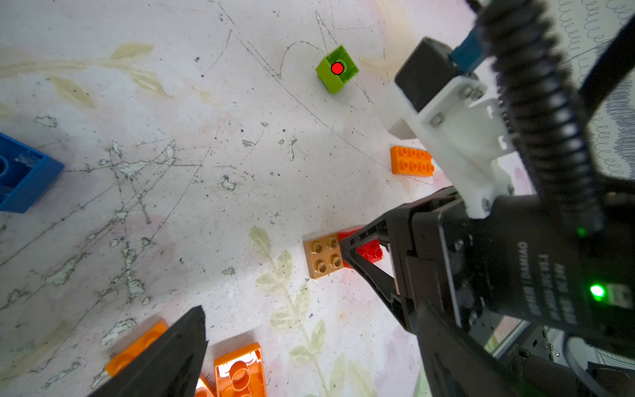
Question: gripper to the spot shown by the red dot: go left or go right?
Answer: Right

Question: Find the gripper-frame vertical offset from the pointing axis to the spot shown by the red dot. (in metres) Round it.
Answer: 0.09 metres up

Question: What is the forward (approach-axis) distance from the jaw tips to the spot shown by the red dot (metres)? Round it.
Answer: 0.19 metres

